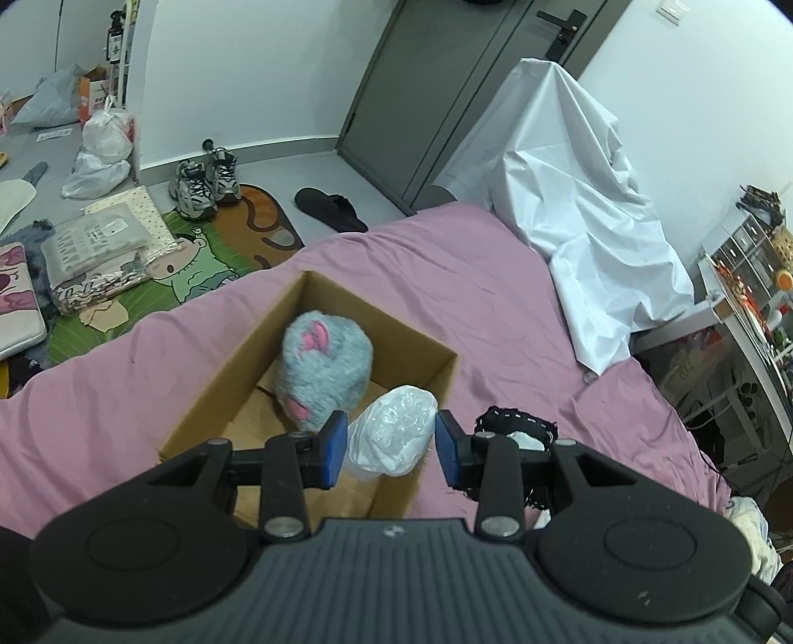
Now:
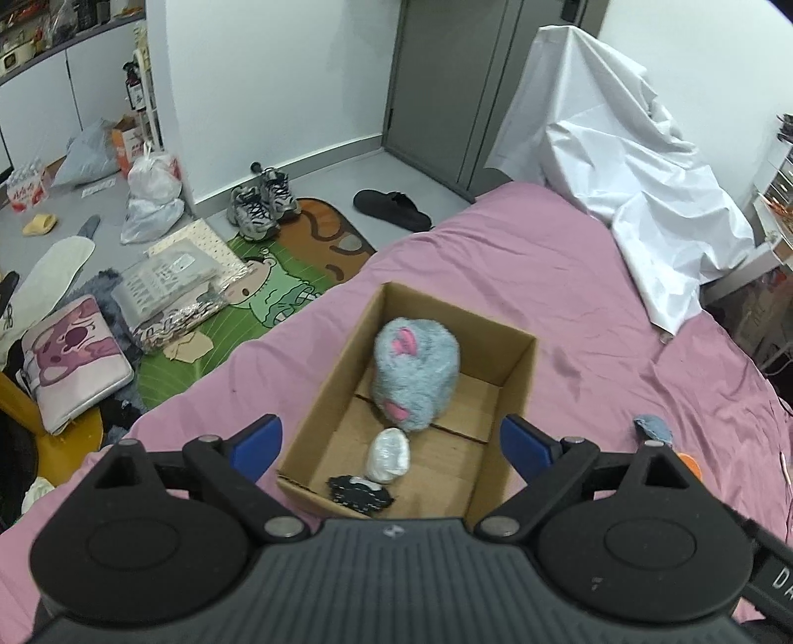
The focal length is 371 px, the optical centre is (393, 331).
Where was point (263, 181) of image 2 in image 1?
[212, 160]
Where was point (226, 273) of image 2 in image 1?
[155, 245]
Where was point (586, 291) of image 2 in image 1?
[514, 319]
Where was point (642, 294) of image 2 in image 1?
[571, 330]
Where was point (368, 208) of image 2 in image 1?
[308, 207]
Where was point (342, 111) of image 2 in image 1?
[305, 106]
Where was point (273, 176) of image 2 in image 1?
[222, 156]
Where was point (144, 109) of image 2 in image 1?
[117, 62]
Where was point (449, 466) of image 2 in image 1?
[348, 477]
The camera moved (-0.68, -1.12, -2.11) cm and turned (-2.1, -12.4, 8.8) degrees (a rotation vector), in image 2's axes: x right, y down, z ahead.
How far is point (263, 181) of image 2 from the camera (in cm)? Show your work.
In image 1: (212, 160)
Lens distortion: too large to triangulate
Depth by eye ≈ 108.0 cm
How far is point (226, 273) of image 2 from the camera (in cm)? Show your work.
In image 1: (155, 245)
Lens distortion: too large to triangulate
Depth by eye ≈ 94.1 cm
